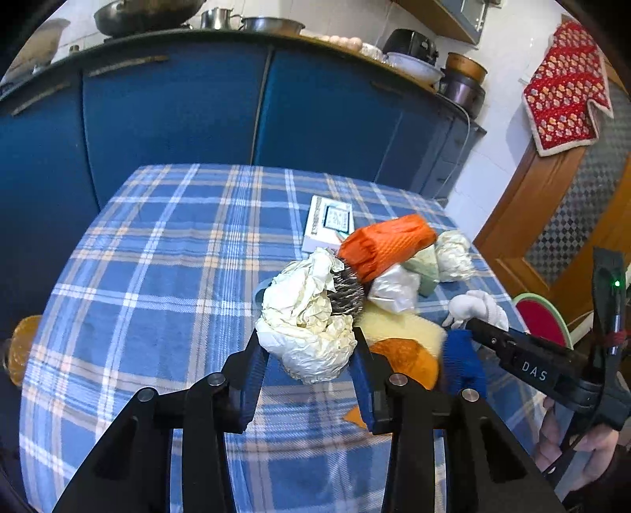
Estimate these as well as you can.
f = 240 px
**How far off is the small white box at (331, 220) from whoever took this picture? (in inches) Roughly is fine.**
About 10 in

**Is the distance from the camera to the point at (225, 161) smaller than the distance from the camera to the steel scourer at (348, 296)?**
No

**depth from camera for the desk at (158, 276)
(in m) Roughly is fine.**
About 0.18 m

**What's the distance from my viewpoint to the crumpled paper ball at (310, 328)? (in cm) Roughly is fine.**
About 9 cm

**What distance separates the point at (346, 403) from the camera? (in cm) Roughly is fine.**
About 15 cm

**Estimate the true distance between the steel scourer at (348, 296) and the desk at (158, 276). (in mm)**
About 157 mm

